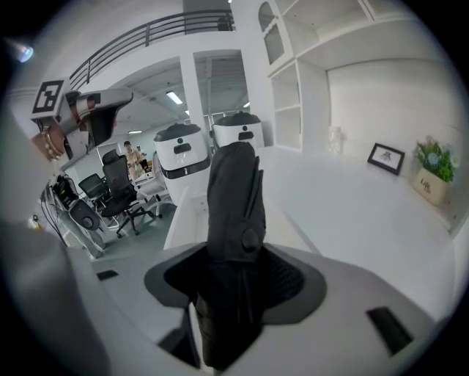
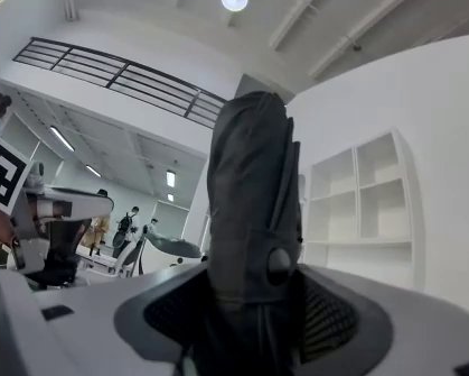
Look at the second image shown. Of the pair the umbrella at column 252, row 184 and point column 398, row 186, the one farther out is point column 398, row 186.
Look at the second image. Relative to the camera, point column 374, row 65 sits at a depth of 1142 mm.
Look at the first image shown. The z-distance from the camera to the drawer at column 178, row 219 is 250 mm.
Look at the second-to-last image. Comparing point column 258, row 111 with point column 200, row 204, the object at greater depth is point column 258, row 111.
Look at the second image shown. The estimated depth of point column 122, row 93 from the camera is 2289 mm.
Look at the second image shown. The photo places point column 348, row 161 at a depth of 1127 mm.
